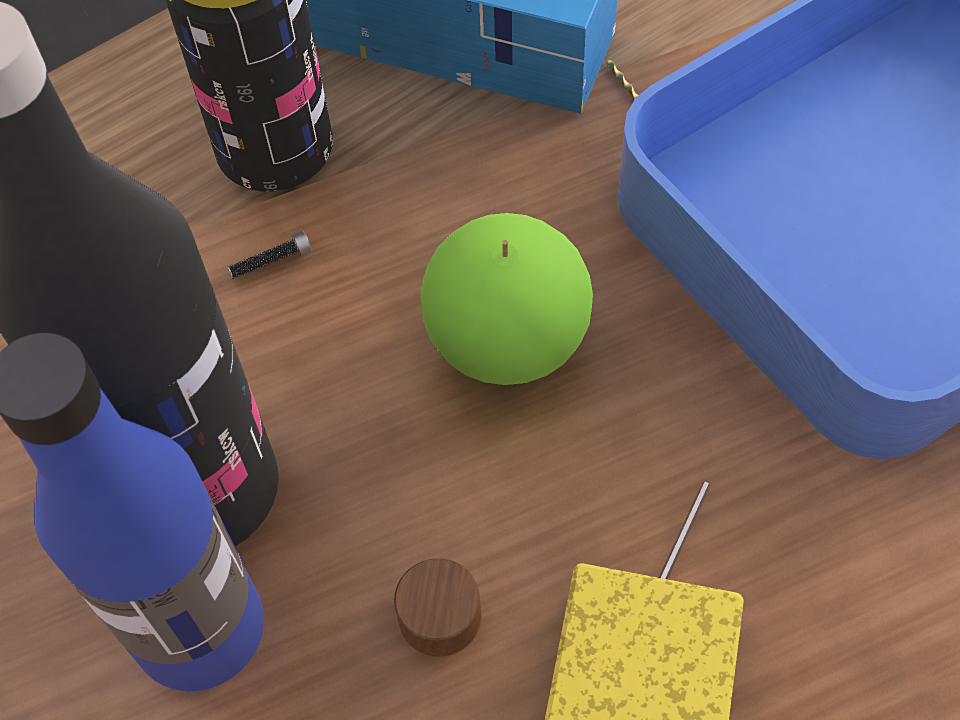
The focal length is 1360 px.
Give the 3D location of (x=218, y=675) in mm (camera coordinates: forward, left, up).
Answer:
(587, 113, -136)

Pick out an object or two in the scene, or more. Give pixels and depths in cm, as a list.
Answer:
- bolt [272, 255]: 69.8 cm
- bottle [121, 289]: 45.5 cm

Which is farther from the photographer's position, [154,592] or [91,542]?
[154,592]

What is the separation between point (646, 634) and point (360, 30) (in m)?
0.377

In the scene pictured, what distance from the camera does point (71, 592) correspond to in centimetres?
61.9

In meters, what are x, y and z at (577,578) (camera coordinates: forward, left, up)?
(0.576, -0.041, -0.093)

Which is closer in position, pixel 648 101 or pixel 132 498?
pixel 132 498

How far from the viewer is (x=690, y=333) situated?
677 mm

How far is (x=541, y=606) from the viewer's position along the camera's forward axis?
609mm

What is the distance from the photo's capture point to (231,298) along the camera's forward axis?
2.283 ft

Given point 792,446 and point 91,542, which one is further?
point 792,446

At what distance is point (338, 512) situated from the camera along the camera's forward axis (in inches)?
25.00

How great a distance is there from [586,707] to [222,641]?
0.152 metres

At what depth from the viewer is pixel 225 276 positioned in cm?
70.3

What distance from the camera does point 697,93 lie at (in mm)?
707

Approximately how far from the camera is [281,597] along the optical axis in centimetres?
61.5

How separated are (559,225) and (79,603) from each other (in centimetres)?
30.3

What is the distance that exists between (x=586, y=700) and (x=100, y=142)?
0.412 m
